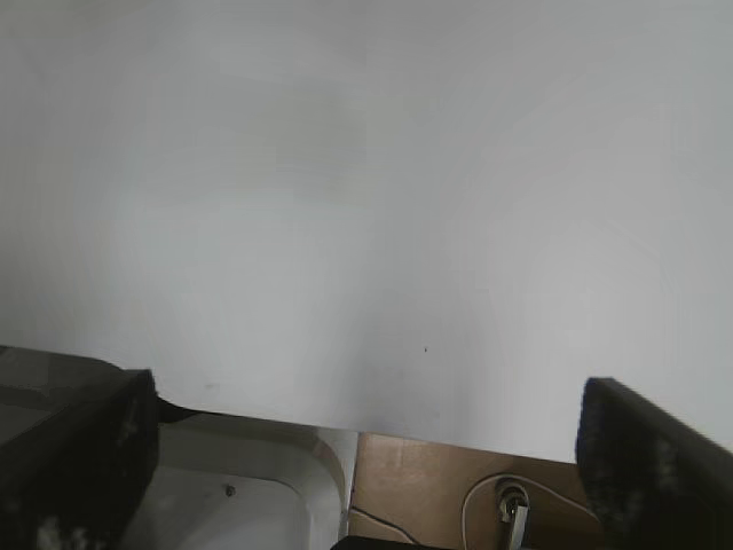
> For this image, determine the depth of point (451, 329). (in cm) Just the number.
32.3
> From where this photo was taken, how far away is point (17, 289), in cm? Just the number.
33.2
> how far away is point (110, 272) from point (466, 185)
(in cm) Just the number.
20.2
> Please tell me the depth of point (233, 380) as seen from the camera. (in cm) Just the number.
33.2
